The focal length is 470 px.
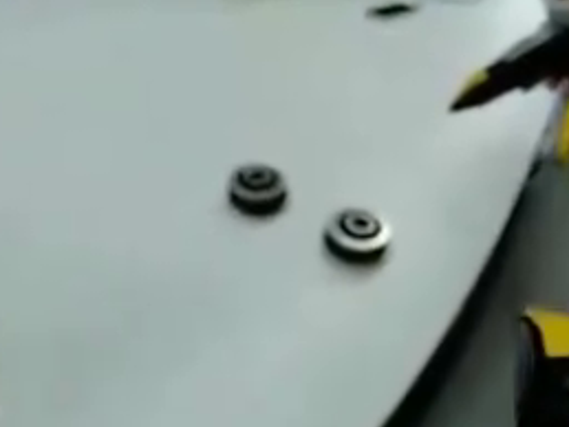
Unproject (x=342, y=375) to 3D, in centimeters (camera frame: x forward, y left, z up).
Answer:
(24.4, -3.2, -8.9)

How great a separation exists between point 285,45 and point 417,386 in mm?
489

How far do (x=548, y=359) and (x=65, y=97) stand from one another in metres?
0.48

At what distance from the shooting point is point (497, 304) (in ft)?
0.99

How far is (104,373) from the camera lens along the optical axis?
0.23 metres

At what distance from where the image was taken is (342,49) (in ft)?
2.02

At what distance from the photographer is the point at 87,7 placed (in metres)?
0.70

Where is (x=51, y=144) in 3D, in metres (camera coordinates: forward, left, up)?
(0.378, 0.207, 0.055)

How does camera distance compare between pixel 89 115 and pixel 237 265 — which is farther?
pixel 89 115

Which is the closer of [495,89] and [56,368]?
[56,368]

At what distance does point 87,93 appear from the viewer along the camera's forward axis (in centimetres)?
45.7

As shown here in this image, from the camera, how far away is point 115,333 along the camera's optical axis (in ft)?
0.81

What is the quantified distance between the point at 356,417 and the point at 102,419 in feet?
0.41

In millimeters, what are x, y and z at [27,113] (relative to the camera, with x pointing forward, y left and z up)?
(416, 260, 92)

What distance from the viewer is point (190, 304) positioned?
0.27 metres

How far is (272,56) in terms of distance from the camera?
1.886 feet

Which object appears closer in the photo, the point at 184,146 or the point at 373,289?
the point at 373,289

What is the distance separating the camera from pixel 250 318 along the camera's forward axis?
0.882ft

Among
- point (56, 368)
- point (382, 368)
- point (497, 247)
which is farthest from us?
point (497, 247)

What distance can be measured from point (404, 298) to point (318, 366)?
0.248ft

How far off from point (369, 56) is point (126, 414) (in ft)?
1.75

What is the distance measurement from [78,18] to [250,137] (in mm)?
447

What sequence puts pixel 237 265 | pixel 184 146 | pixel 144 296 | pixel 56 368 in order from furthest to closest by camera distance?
pixel 184 146 > pixel 237 265 > pixel 144 296 > pixel 56 368
